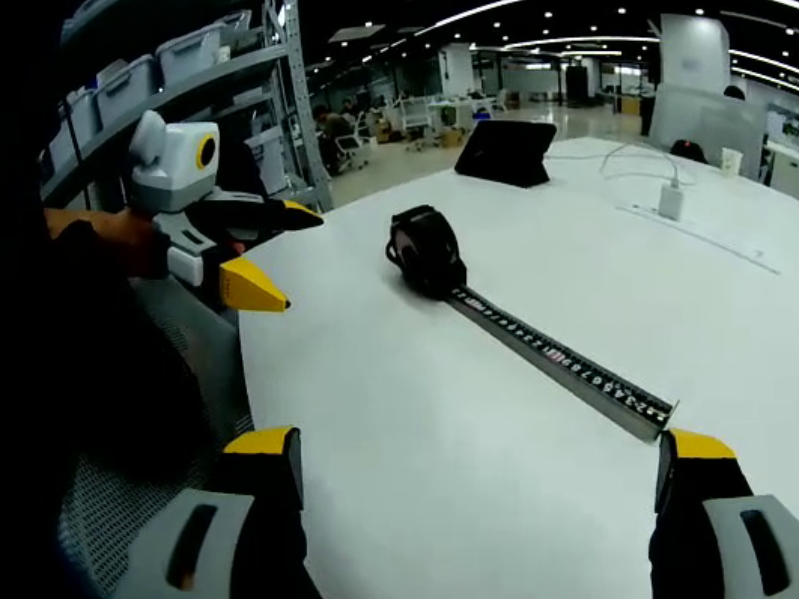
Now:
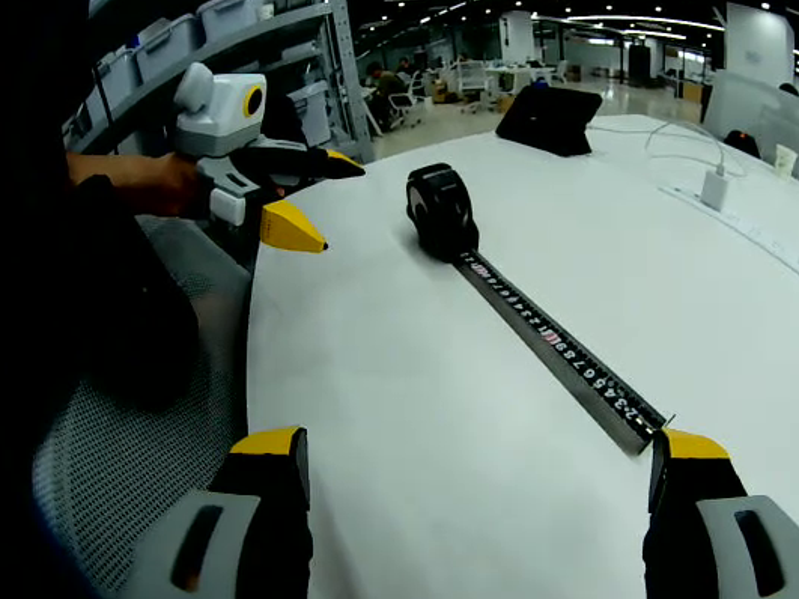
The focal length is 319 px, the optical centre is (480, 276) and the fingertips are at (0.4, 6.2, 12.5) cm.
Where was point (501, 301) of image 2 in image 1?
[502, 330]
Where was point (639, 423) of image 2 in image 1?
[650, 413]
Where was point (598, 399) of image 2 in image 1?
[610, 401]
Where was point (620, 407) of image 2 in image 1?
[631, 403]
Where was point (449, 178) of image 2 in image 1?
[436, 219]
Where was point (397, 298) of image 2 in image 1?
[394, 339]
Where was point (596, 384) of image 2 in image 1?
[605, 388]
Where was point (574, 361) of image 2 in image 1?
[581, 373]
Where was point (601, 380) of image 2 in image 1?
[608, 384]
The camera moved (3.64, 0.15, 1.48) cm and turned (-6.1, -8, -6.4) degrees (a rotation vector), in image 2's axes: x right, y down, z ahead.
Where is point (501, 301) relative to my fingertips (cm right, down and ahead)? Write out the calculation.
Same point in image 1: (502, 330)
Lens distortion: small
With the camera's turn undone = (502, 330) rotated by (6.1, 8, 6.4) degrees = (543, 301)
Shift in x = 543 - 501 = 42 px
Pixels from centre = 543 - 480 = 63 px
Depth = (focal length × move right - pixels from centre × move ahead) / shift = (319 × 3.64 - 63 × 1.48) / 42 = (1161.16 - 93.24) / 42 = 1067.92 / 42 = 25.4 cm
Right of the camera = (x - centre x) × depth / focal length = (501 - 480) × 25.4 / 319 = 1.7 cm
Down from the camera = (y - centre y) × depth / focal length = (301 - 276) × 25.4 / 319 = 2.0 cm
Offset = (right, down, depth) - fingertips = (1.7, 2.0, 25.4) - (0.4, 6.2, 12.5) = (1.3, -4.2, 12.9) cm
Would the fingertips close on that exact spot? no
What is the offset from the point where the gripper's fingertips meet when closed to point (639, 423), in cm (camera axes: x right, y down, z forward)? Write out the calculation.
Same point in image 1: (650, 413)
Lens distortion: too large to triangulate
Depth by eye ≈ 15.8 cm
Right of the camera ≈ 9.4 cm
Down from the camera ≈ 8.7 cm
Offset = (right, down, depth) - fingertips = (9.4, 8.7, 15.8) - (0.4, 6.2, 12.5) = (9.0, 2.5, 3.3) cm
Would the fingertips close on that exact spot? no
